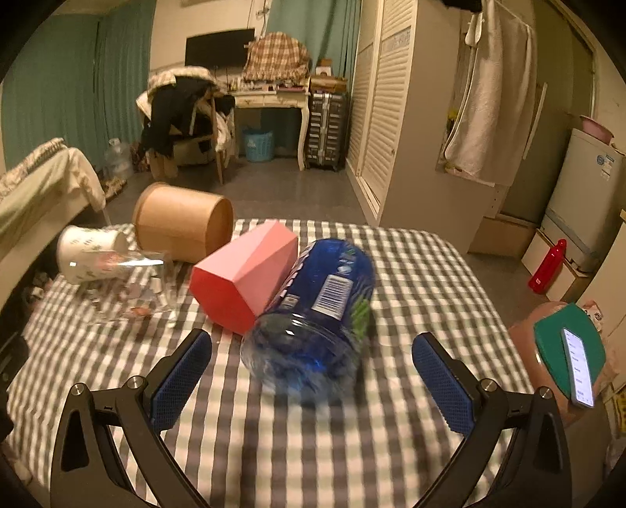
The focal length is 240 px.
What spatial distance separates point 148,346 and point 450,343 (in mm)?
263

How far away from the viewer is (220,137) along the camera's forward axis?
4.568 ft

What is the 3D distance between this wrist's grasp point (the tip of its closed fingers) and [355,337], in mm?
24

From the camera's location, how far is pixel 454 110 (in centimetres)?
72.4

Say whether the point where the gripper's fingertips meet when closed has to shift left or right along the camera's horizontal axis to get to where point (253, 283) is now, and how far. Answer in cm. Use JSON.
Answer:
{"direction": "left", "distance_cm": 4.2}

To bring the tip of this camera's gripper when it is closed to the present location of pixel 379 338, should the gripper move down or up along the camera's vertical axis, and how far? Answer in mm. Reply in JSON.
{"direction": "down", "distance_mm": 27}

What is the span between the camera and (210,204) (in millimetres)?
204

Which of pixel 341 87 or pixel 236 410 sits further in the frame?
pixel 341 87

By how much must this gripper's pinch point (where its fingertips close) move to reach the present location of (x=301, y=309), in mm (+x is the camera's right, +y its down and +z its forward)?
(-7, -11, -1)

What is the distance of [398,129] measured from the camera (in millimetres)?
825

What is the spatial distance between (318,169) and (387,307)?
201.1 centimetres

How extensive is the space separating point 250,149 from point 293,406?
2.299m

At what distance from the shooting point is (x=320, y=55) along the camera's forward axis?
5.333 ft

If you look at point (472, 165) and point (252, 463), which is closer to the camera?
point (252, 463)

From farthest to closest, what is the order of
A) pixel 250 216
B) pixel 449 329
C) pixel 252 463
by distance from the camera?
pixel 250 216 > pixel 449 329 > pixel 252 463

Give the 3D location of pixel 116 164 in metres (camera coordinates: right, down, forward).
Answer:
(-1.938, -0.973, 1.633)

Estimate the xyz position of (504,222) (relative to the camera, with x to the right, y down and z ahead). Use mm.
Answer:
(1136, -237, 1083)

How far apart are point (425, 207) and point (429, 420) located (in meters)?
1.064

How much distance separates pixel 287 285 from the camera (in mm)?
148

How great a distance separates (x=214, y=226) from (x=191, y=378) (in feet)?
0.531

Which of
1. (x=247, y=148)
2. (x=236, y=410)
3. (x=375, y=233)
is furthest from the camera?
(x=247, y=148)

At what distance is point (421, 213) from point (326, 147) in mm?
1185

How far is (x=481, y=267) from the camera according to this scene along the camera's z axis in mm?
1142

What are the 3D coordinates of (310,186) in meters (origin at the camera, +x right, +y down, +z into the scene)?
(-0.014, -0.569, 1.730)

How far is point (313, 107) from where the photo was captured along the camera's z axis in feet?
5.433

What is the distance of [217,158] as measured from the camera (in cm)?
148.5

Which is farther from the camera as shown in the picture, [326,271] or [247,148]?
[247,148]
